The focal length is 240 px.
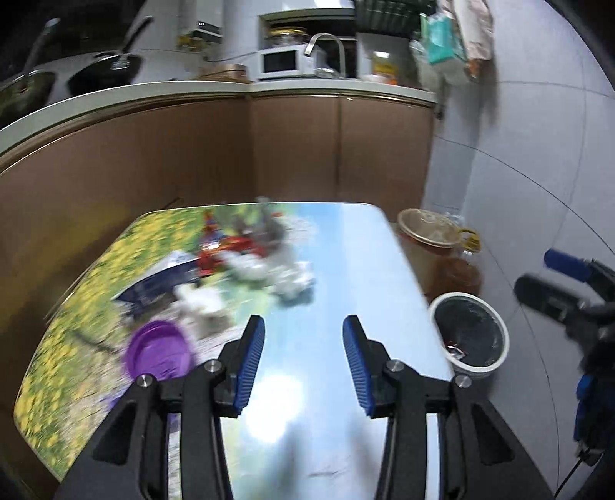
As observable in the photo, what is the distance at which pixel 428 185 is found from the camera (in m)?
0.99

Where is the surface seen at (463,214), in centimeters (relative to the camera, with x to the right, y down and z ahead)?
(70.4, -19.6, 85.8)

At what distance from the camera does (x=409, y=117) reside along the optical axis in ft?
2.84

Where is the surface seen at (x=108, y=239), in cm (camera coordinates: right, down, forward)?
(-46.8, -4.7, 42.2)

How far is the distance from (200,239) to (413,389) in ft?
1.33

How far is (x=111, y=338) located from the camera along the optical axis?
0.703 feet

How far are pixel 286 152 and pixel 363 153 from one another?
0.38 m

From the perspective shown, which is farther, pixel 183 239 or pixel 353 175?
pixel 353 175

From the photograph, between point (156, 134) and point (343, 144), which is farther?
point (343, 144)

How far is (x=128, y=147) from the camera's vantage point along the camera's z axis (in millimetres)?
418

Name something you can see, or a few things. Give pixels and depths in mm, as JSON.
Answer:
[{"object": "printed table", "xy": [346, 269], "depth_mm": 323}, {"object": "purple lid", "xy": [160, 350], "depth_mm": 209}]

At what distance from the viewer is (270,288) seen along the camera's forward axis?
296 mm

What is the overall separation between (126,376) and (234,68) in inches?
65.82

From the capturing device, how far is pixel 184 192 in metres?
0.69

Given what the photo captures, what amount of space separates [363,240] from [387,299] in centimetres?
13.1

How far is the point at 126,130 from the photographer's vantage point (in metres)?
0.39

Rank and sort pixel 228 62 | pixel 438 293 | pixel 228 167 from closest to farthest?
pixel 438 293 → pixel 228 167 → pixel 228 62

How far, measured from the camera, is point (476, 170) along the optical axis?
2.360ft
